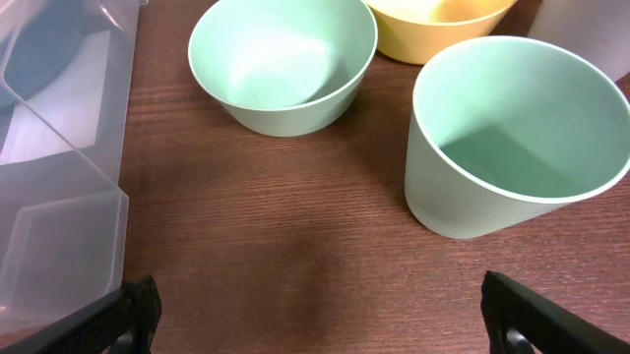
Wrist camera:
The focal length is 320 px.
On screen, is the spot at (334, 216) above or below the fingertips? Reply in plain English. In the photo, the spot at (334, 216) is above the fingertips.
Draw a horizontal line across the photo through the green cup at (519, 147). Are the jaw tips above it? No.
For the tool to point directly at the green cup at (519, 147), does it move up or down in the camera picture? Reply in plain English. Per the wrist feed, pointing the jaws at the green cup at (519, 147) needs a move up.
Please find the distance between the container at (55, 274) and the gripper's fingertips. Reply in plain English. Right now, the container at (55, 274) is 141 millimeters from the gripper tips.
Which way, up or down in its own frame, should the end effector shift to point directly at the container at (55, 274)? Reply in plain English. To aim directly at the container at (55, 274), the end effector must shift, in its own frame, down.
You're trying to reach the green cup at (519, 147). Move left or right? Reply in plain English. Measured against the claw, the green cup at (519, 147) lies right.
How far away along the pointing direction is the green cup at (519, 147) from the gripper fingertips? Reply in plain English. Depth-wise, along the approach, the green cup at (519, 147) lies in front of the fingers by 86 millimeters.
